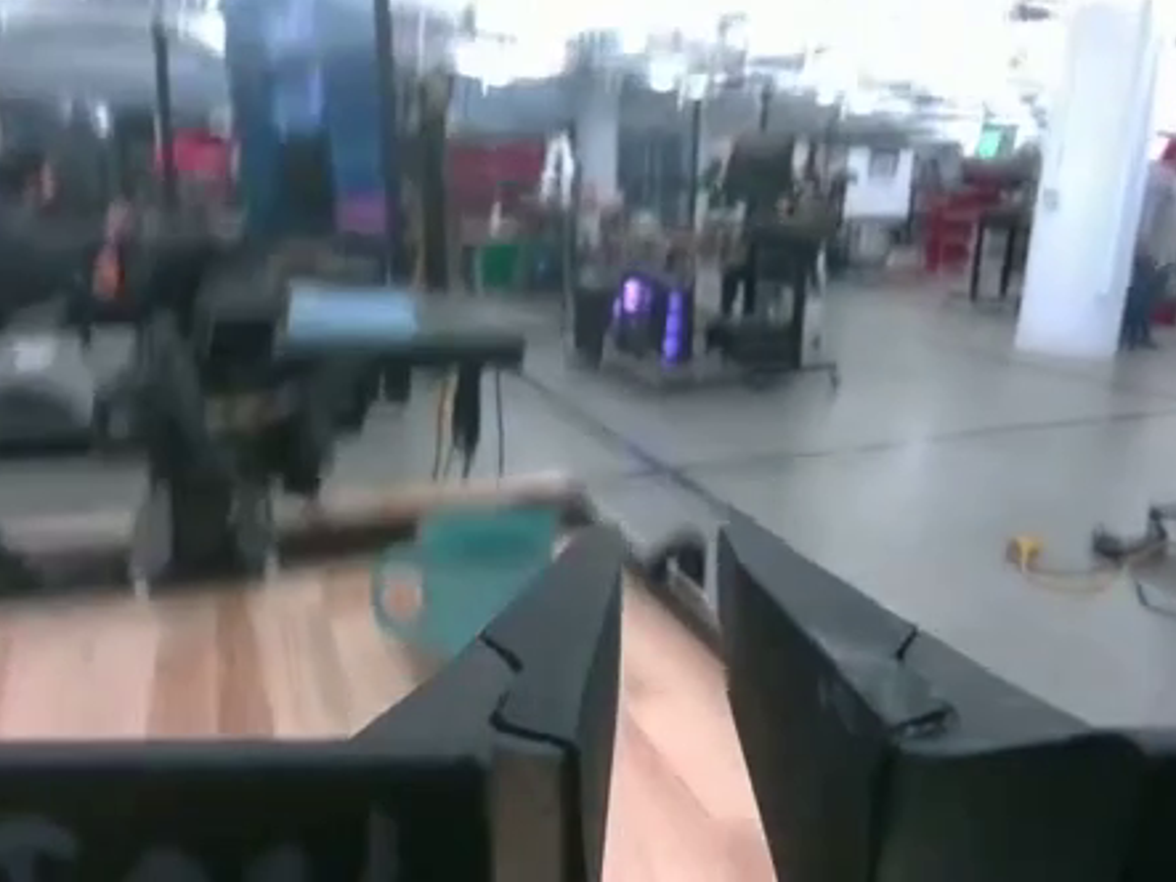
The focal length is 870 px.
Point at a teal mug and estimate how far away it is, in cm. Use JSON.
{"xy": [455, 575], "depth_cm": 62.0}
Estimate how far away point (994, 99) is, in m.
5.844
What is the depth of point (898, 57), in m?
5.743
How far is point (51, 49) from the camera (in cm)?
444.3
